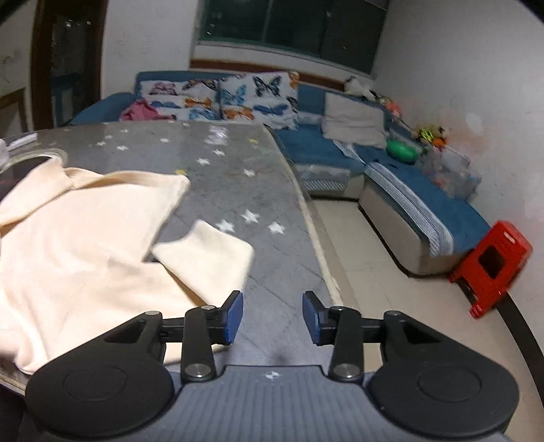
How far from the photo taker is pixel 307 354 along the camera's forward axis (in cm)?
19.7

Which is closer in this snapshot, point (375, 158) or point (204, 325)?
point (204, 325)

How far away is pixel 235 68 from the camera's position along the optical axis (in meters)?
1.87

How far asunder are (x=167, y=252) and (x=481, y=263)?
5.237ft

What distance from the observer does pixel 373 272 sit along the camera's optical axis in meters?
1.26

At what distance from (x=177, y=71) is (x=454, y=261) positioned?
233.1 cm

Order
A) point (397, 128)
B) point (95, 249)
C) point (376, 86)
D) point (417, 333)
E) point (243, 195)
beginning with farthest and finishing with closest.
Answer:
point (376, 86), point (397, 128), point (243, 195), point (95, 249), point (417, 333)

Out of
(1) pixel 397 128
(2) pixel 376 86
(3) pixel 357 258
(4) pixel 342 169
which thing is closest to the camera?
(3) pixel 357 258

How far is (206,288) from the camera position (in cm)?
20.0

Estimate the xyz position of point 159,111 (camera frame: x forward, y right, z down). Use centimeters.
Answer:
(146.6, -77.0, -85.3)

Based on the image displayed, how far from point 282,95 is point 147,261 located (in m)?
1.88

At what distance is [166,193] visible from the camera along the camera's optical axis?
320 millimetres

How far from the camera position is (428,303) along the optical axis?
1.14 m

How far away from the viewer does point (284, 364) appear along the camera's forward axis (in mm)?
186

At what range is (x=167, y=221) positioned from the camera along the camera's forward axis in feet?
0.96

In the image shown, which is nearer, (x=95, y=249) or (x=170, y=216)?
(x=95, y=249)

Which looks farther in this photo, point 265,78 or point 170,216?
point 265,78

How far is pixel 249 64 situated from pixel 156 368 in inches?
96.11

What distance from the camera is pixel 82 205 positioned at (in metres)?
0.27

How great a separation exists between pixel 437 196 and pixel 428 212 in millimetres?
318

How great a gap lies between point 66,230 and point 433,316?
4.736 feet

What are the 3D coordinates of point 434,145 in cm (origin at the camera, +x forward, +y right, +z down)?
(163.5, 131.1, -72.9)

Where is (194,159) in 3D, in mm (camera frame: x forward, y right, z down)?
(436, -141, -139)
